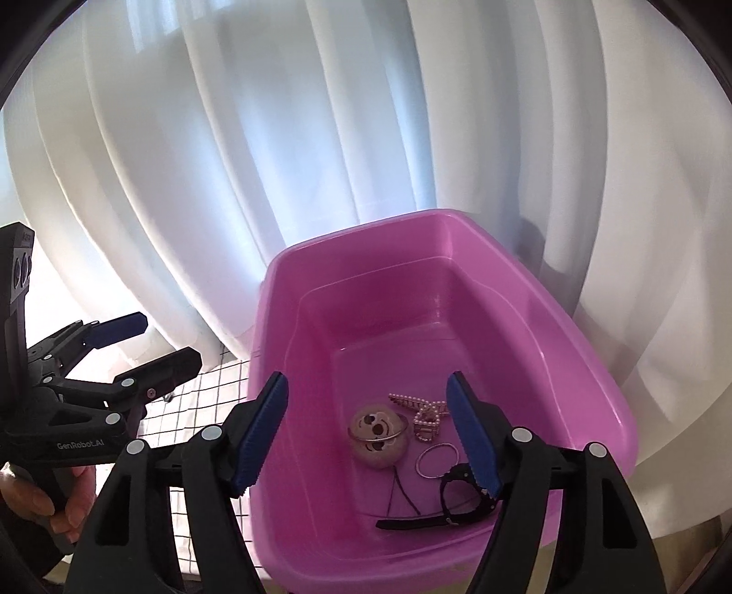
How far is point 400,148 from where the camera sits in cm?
31.3

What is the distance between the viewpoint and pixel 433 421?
1.025ft

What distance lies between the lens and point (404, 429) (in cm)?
30.8

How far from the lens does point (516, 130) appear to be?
10.14 inches

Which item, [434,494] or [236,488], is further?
[434,494]

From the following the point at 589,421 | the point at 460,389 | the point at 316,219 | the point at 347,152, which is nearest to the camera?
the point at 460,389

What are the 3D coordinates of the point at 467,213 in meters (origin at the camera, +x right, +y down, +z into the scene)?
(0.126, -0.124, 0.331)

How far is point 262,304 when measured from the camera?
271 millimetres

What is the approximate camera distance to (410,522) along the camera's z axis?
24.4 cm

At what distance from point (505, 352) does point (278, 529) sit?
271mm

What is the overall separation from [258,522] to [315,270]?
299 millimetres

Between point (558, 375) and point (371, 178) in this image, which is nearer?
point (558, 375)

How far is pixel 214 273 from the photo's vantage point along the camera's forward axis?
0.36m

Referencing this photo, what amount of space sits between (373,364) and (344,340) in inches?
2.35

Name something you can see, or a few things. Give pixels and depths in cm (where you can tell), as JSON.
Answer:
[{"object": "pearl hair clip", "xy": [423, 411], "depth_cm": 31.8}, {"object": "round face charm", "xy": [378, 434], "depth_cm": 30.5}, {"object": "black watch", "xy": [453, 498], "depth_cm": 25.7}, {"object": "thin hoop", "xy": [437, 459]}, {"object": "pink plastic tub", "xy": [595, 366], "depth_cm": 15.3}]

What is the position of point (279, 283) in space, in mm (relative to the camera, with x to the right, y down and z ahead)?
(-103, -32, 320)

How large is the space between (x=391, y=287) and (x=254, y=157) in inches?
10.48

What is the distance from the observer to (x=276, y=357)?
25.8cm
